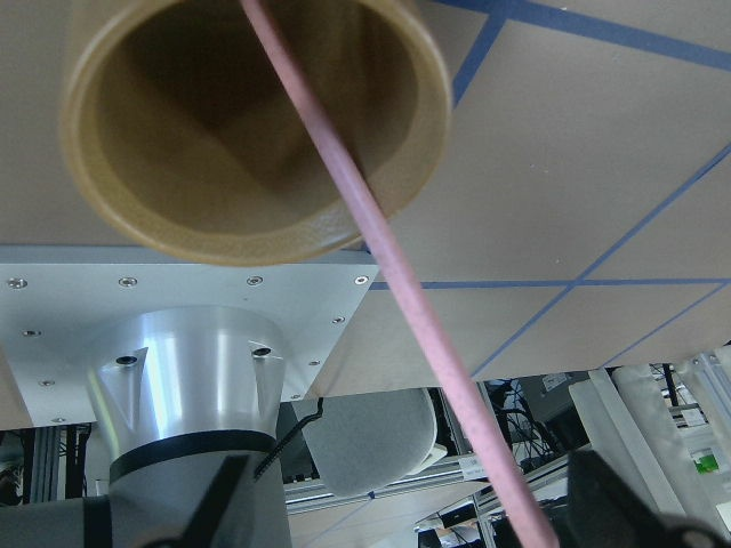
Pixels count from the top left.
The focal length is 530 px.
<question>Need depth of the cylinder @ 189,148 from the camera.
1) 6 in
2) 2 in
3) 4 in
4) 3 in</question>
<answer>1)</answer>
<question>What's the image-vertical offset of the cylinder @ 189,148 from the gripper's line in the wrist camera?
1) down: 4 in
2) up: 4 in</question>
<answer>2)</answer>
<question>Left or right: which way must the jaws travel to line up with the cylinder @ 189,148?
1) left
2) right</question>
<answer>1)</answer>
